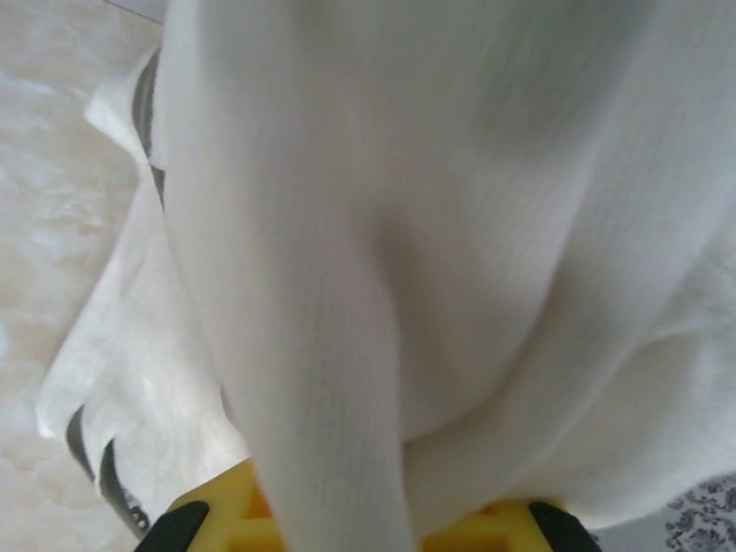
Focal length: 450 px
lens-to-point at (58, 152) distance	256 millimetres.
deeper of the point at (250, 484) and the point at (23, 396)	The point at (23, 396).
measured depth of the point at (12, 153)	246 millimetres.
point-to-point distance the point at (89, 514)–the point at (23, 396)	72 millimetres.
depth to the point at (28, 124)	252 millimetres.
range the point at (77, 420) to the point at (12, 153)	151 millimetres.
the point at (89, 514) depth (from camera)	240 millimetres.
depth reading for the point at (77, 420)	242 millimetres.
